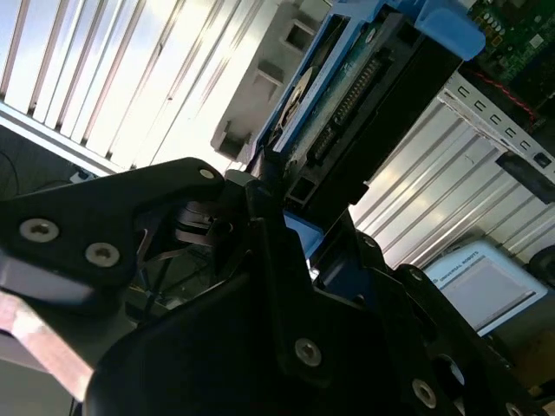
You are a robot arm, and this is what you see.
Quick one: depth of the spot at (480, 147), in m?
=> 0.513m.
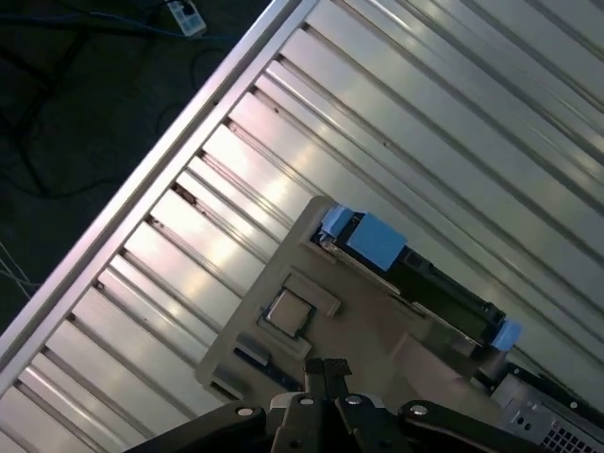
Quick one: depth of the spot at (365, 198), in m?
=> 0.357m.
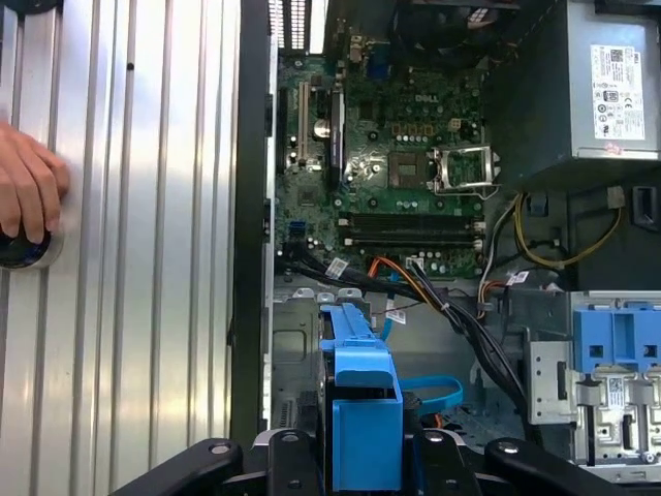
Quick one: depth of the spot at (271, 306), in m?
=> 0.285m.
